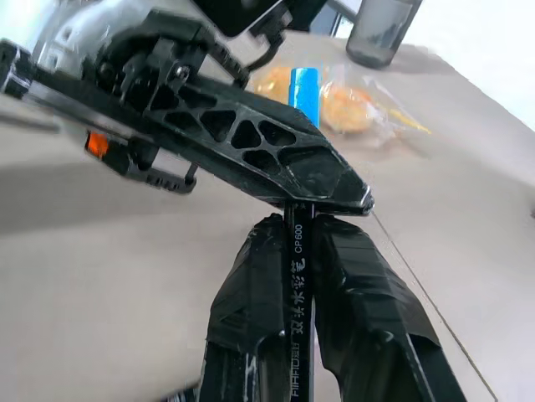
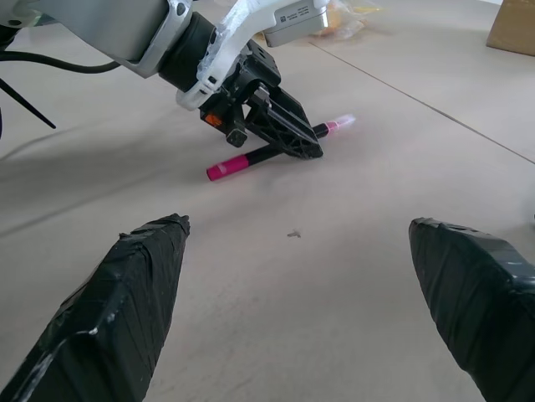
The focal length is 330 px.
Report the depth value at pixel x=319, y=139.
around 28.8 cm
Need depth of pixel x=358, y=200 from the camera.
around 23.5 cm
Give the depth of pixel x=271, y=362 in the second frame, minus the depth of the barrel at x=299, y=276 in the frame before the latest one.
7.4 cm
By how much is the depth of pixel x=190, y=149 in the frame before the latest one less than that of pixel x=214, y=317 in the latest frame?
7.4 cm
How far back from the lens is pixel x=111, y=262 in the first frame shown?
around 20.8 cm
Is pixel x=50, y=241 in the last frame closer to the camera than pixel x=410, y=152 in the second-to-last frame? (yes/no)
yes
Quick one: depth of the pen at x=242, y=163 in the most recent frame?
around 25.7 cm
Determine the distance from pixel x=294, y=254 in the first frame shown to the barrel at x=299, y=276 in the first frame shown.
around 0.6 cm
